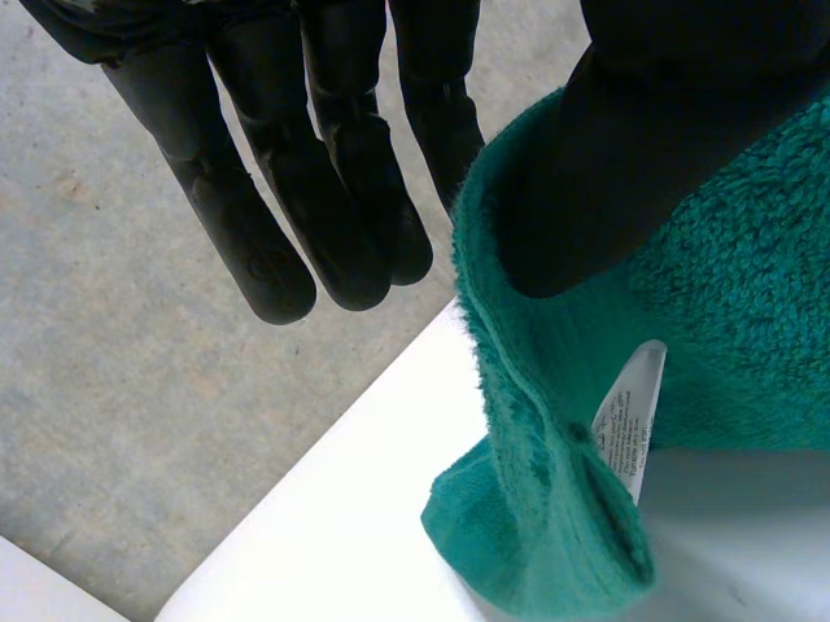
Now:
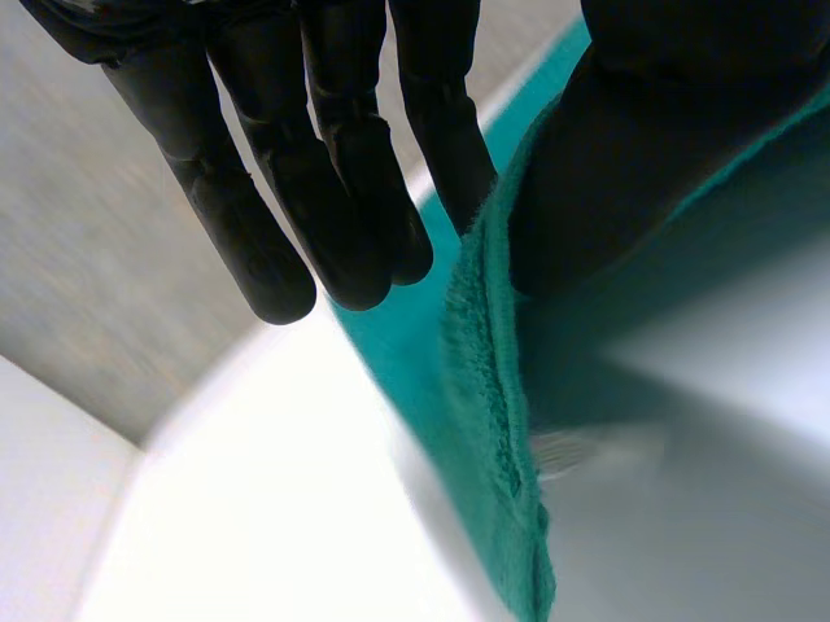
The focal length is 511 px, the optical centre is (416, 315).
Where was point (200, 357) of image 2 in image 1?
[212, 525]
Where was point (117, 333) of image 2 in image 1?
[129, 508]
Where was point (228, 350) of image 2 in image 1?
[241, 516]
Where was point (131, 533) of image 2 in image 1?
out of view
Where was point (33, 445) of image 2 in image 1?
out of view
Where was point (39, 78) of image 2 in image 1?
[71, 271]
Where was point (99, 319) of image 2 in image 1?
[112, 495]
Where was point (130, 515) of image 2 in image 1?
out of view
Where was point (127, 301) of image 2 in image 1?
[141, 474]
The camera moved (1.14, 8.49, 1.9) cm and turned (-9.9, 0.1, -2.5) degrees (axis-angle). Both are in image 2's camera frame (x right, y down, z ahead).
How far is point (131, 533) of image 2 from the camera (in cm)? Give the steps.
Match in image 1: out of view, so can't triangulate
Depth by eye ≈ 42.7 cm
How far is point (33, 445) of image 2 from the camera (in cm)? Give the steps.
Match in image 1: out of view, so can't triangulate
Depth by eye ≈ 49.0 cm
